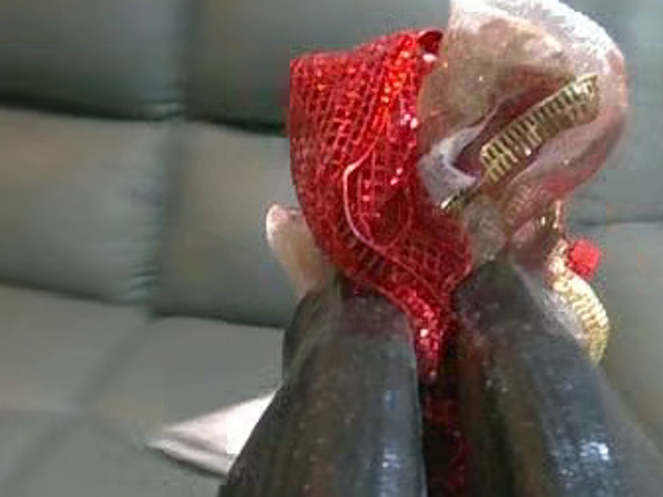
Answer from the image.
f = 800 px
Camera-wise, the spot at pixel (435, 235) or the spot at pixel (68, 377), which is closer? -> spot at pixel (435, 235)
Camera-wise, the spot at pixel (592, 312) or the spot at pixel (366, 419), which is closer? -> spot at pixel (366, 419)
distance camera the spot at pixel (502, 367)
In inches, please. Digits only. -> 2.7
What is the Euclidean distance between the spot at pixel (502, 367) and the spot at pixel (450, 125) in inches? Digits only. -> 1.2
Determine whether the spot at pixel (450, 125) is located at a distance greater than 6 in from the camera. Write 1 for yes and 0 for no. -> 0
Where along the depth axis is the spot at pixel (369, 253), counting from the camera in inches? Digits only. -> 3.4
